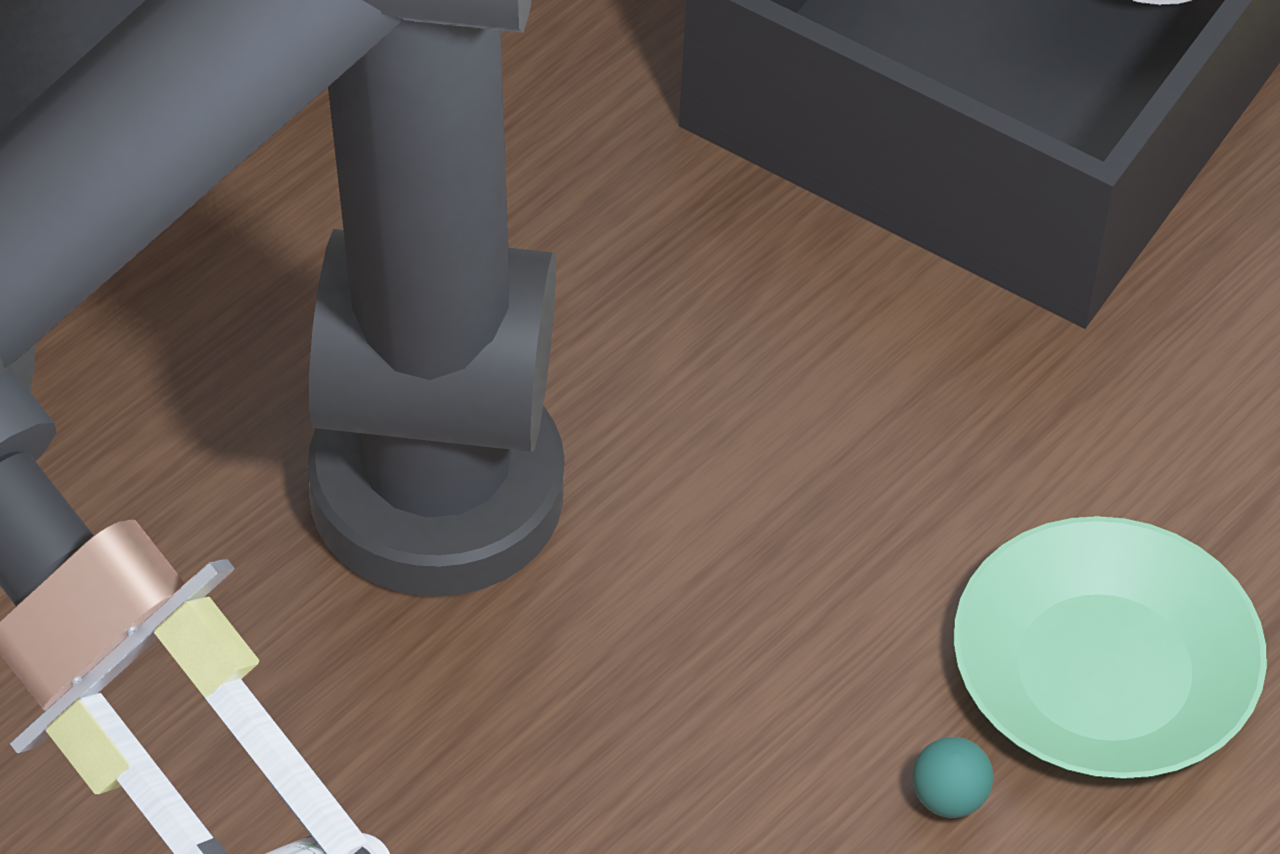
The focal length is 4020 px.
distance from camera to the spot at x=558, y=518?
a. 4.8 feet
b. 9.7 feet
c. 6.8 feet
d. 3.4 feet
c.

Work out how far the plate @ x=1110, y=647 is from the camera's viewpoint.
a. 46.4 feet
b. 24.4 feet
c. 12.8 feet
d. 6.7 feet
d.

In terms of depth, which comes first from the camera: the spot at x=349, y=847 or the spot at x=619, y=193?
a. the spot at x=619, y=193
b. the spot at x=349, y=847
b.

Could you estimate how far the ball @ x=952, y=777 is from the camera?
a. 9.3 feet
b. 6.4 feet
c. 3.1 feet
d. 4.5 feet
b.

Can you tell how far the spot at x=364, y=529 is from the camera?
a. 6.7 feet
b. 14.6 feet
a.

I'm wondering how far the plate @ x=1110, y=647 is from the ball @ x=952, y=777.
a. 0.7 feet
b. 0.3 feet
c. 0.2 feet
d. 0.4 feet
d.

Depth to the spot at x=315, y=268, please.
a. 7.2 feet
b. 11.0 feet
a.

